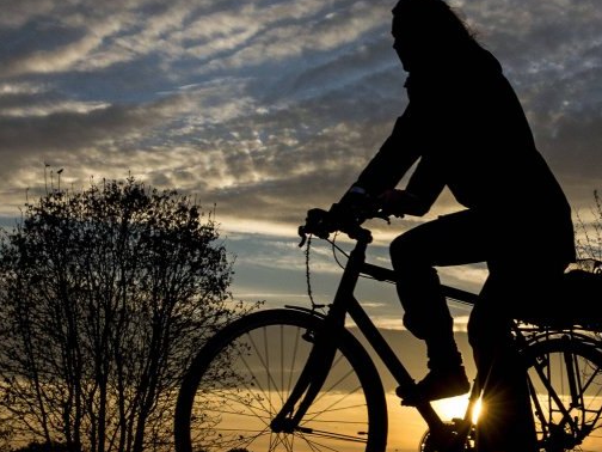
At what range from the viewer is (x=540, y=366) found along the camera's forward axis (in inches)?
228

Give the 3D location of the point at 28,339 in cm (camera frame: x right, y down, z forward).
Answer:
(-623, 261, 2655)

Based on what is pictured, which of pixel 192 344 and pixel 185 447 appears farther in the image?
pixel 192 344

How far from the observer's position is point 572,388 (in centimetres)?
582

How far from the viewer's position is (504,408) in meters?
5.55

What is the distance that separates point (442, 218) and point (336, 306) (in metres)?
0.75

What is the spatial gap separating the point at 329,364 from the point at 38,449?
19445 millimetres

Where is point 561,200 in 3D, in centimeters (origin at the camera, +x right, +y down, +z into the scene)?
(130, -13, 540)

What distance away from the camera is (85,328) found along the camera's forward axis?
87.0 feet

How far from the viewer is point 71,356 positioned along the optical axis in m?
26.5

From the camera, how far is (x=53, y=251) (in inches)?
1044

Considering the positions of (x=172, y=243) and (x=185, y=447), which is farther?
(x=172, y=243)

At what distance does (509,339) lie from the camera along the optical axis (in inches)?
219

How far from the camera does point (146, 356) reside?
86.5 feet

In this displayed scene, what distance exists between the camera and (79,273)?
26470mm

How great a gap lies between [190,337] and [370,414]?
21.0 meters

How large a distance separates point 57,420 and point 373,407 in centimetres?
2230

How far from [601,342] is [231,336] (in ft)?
6.51

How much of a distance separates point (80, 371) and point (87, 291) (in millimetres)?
1892

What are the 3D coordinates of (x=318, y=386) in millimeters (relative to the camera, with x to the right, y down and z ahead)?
(91, 825, 5683)
